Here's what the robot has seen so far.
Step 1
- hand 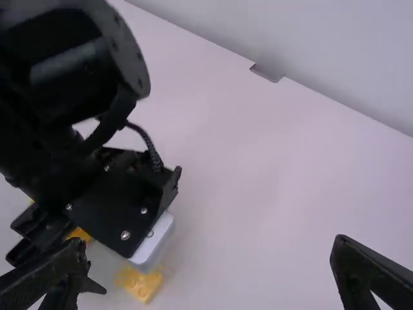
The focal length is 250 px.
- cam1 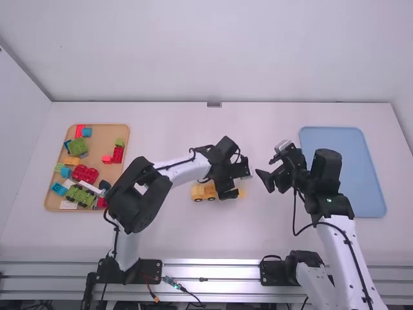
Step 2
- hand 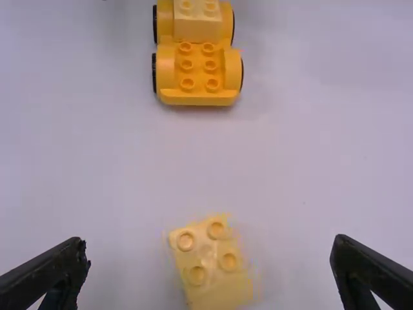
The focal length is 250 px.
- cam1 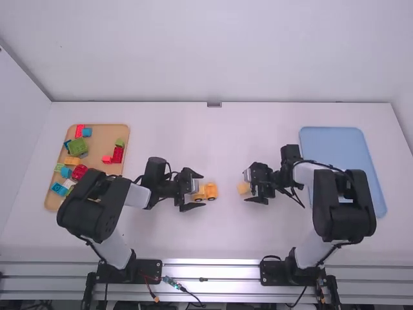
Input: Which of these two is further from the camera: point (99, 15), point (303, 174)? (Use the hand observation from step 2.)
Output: Point (99, 15).
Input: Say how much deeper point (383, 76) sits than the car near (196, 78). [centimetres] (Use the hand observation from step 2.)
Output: Approx. 5.4 cm.
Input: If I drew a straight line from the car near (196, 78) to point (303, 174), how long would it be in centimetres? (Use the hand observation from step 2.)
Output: Approx. 9.7 cm.
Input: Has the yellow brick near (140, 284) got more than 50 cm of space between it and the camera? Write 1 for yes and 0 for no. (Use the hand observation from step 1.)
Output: 0
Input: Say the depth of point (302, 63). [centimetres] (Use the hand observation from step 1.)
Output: Approx. 48.9 cm.
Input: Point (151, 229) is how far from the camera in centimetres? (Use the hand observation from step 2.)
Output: Approx. 14.5 cm.
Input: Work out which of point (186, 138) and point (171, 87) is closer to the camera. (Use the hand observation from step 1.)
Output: Point (186, 138).
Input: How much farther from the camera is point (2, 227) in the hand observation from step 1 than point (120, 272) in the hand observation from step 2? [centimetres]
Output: 17.8 cm.
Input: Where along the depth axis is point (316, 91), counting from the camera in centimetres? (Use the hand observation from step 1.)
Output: Approx. 47.9 cm.
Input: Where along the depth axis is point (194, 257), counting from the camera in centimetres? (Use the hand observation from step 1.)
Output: Approx. 29.8 cm.
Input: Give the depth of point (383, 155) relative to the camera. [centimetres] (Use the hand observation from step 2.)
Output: Approx. 18.7 cm.
